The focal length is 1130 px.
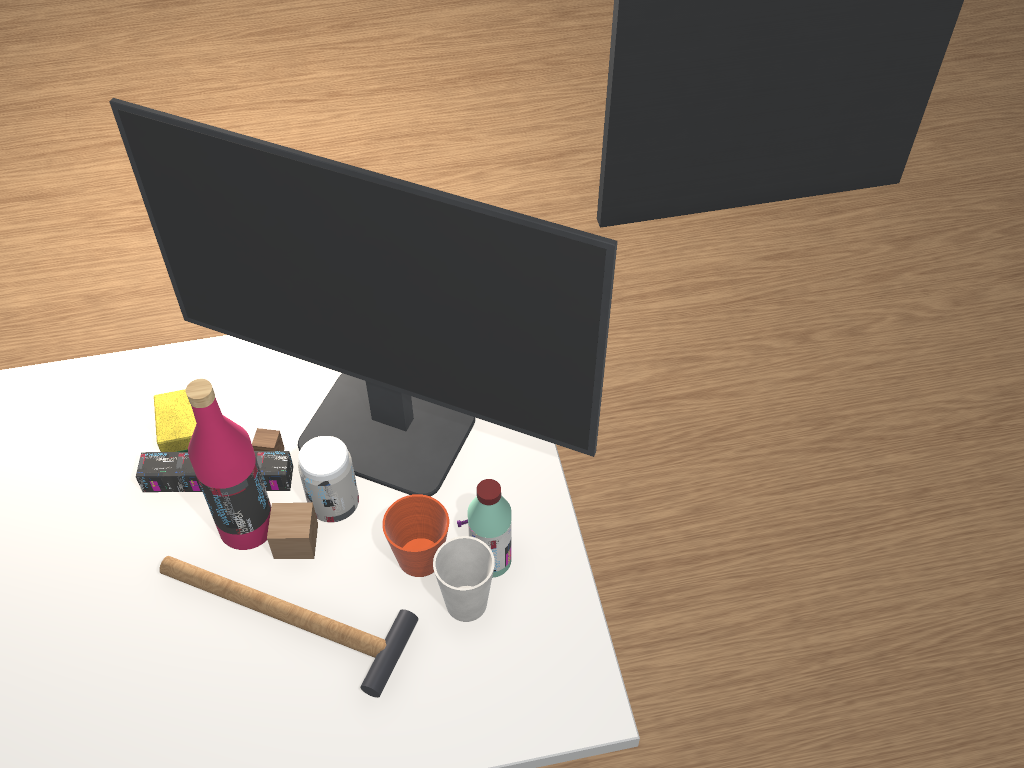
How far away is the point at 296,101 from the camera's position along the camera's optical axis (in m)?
3.09

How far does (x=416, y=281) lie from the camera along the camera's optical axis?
1.34 meters

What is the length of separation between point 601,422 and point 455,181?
83.4 cm

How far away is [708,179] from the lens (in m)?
2.73

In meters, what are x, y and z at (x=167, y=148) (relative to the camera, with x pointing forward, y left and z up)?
(1.332, 0.406, 0.278)

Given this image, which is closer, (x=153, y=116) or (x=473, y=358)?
(x=153, y=116)

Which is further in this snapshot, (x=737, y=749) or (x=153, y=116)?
(x=737, y=749)

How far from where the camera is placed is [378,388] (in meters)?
1.56

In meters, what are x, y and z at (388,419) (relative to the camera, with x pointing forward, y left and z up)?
(1.613, 0.176, -0.051)

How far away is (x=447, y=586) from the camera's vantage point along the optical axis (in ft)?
4.46

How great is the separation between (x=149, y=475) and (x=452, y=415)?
16.77 inches

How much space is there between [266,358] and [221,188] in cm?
41.6

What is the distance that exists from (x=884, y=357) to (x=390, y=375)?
1.42 m

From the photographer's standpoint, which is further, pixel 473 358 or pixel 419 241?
pixel 473 358

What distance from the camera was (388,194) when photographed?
1.24 metres

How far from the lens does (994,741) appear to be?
198.3cm

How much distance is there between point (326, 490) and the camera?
1.47m
